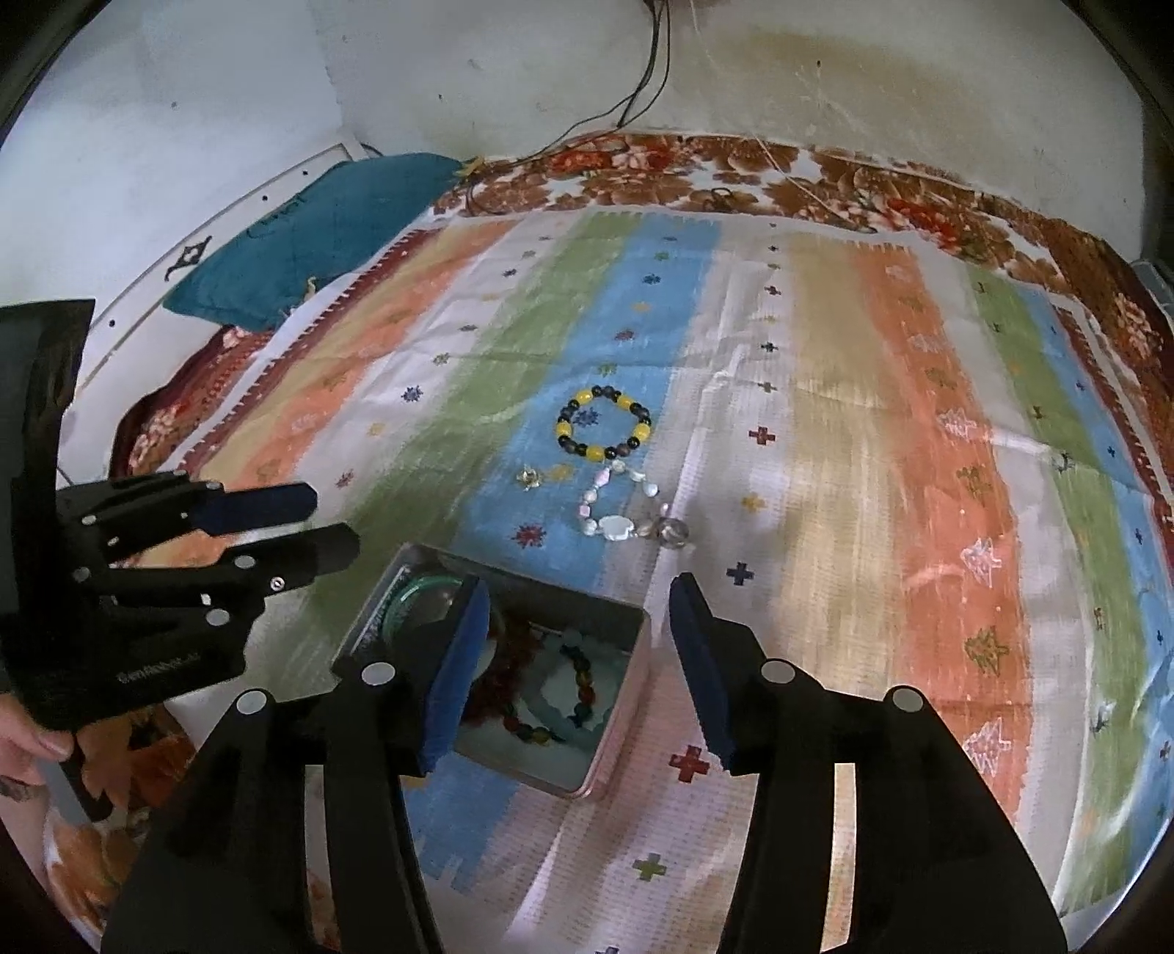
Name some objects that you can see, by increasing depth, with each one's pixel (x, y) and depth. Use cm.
- metal tin box: [618, 632]; 22.2 cm
- green bangle: [399, 606]; 23.1 cm
- white beaded bracelet: [673, 533]; 28.7 cm
- black and yellow bracelet: [563, 428]; 36.5 cm
- teal pillow: [252, 282]; 62.3 cm

